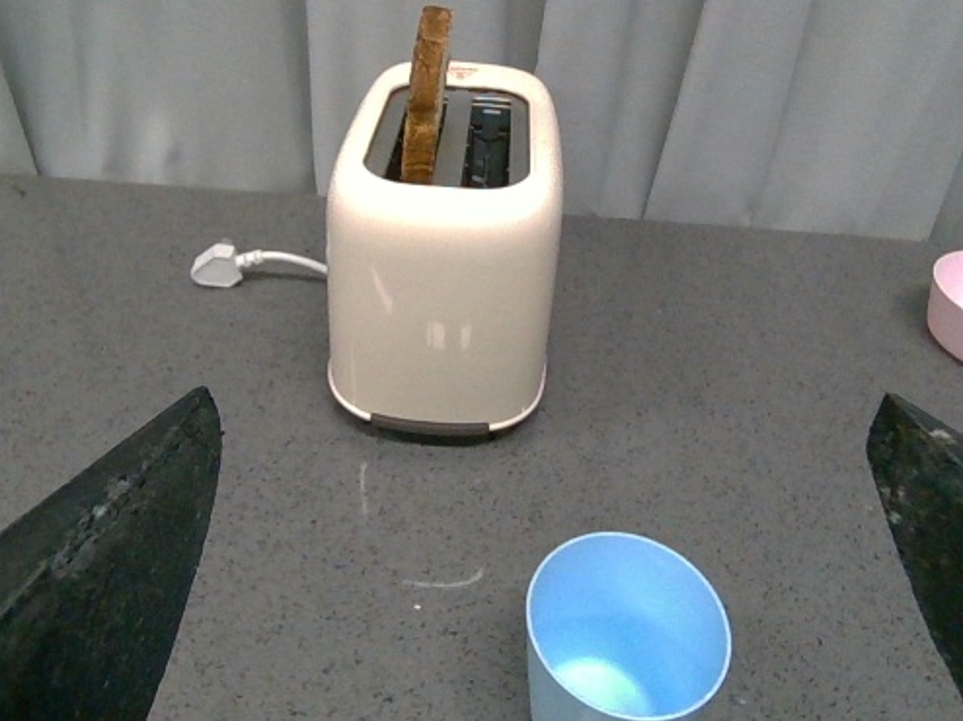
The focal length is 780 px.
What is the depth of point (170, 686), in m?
0.346
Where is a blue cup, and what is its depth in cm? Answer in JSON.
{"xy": [630, 636], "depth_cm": 35.1}
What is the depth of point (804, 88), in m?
0.655
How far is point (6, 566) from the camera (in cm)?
6.7
